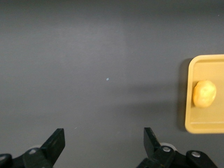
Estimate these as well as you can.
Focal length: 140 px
Operator: What's the biggest dimension of the potato @ [204, 94] in cm?
Robot: Approximately 8.6 centimeters.
